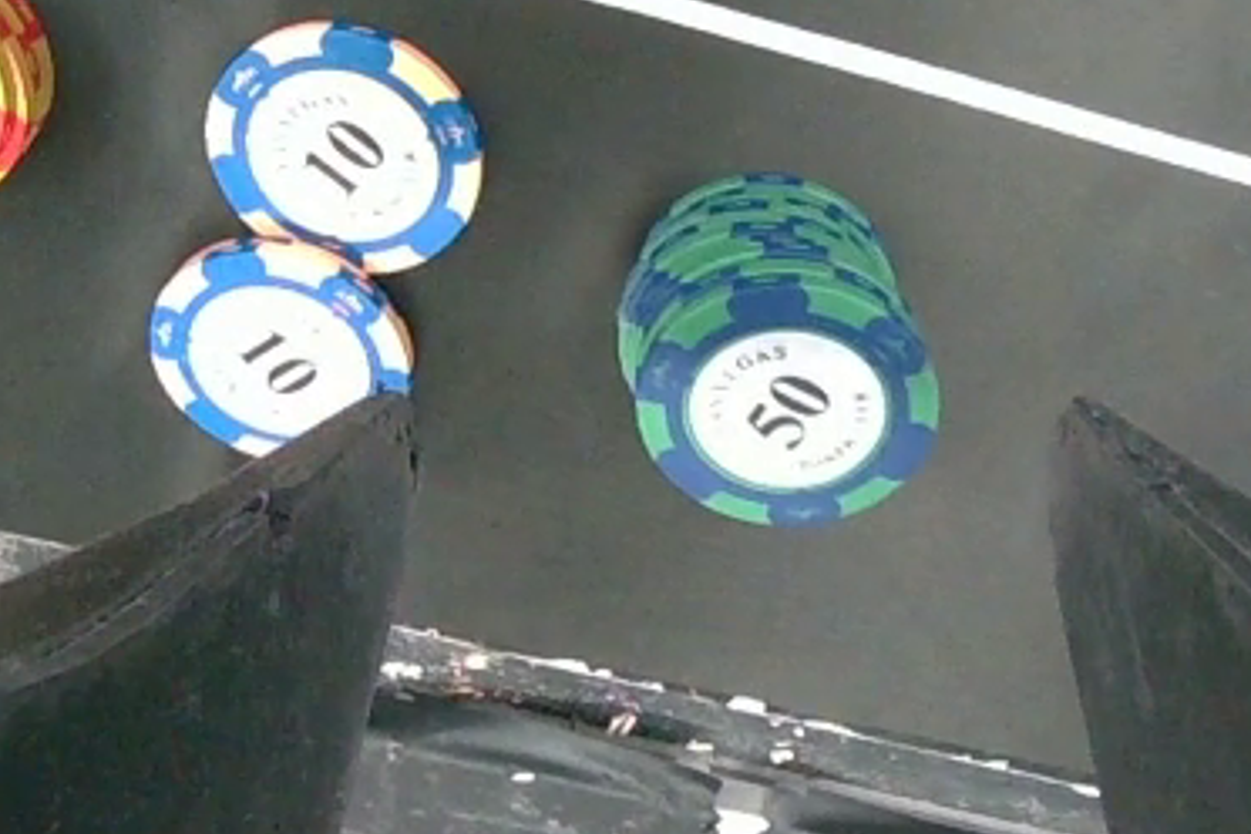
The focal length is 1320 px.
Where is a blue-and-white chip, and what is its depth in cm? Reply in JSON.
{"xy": [344, 142], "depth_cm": 19.1}
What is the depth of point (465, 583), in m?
0.240
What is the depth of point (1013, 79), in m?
0.186
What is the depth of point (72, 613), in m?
0.086
